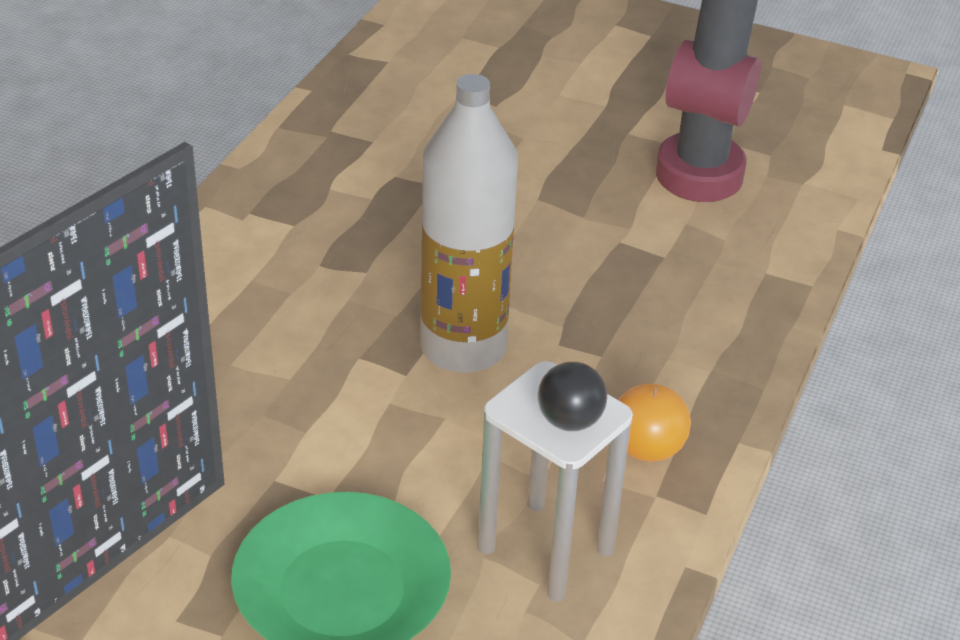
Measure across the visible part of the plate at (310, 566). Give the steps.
True size ≈ 18.6 cm
Edge pixels: (233, 566), (450, 566)
Size in pixels = 450 - 233 = 217 px
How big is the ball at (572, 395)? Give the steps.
True size ≈ 5.5 cm
Edge pixels: (548, 421), (596, 372)
Size in pixels = √((596 - 548)² + (421 - 372)²) = 69 px
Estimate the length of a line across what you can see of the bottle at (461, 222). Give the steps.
True size ≈ 8.5 cm
Edge pixels: (422, 222), (513, 224)
Size in pixels = √((513 - 422)² + (224 - 222)²) = 91 px
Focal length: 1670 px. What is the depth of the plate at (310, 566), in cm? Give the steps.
Distance from the camera = focal length · true size / size in pixels = 1670 · 18.6 / 217 = 143.1 cm
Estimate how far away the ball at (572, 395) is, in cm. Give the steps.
Distance from the camera = focal length · true size / size in pixels = 1670 · 5.5 / 69 = 133.1 cm
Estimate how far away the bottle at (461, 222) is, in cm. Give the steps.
Distance from the camera = focal length · true size / size in pixels = 1670 · 8.5 / 91 = 156.0 cm
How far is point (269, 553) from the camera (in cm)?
145.9
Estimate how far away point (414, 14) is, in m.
2.181
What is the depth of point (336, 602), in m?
1.431
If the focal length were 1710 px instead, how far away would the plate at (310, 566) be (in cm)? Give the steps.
Distance from the camera = focal length · true size / size in pixels = 1710 · 18.6 / 217 = 146.6 cm
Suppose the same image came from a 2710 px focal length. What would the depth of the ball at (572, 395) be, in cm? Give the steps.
Distance from the camera = focal length · true size / size in pixels = 2710 · 5.5 / 69 = 216.0 cm
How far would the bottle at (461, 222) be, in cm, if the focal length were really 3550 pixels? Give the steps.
Distance from the camera = focal length · true size / size in pixels = 3550 · 8.5 / 91 = 331.6 cm
